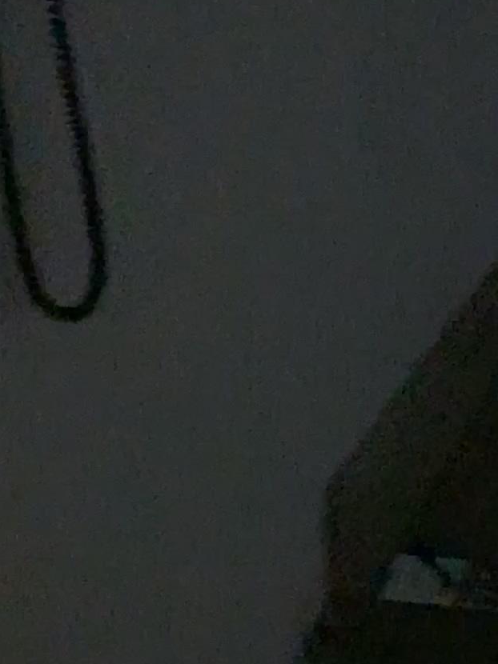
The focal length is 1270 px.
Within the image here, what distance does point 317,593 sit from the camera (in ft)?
6.14

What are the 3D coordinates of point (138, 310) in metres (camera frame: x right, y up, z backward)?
(-0.12, 0.02, -1.35)

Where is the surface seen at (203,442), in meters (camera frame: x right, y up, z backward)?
(-0.05, -0.13, -1.54)

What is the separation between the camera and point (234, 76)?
5.25 feet

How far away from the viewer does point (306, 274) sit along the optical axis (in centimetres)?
185

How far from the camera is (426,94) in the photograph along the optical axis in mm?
2461

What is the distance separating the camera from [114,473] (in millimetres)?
1333

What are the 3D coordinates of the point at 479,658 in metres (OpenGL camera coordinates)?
(0.29, -0.41, -1.64)

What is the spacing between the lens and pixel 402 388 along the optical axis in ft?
7.56

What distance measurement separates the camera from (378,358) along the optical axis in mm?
2179

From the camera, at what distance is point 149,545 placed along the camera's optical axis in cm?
142

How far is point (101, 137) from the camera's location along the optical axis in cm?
125
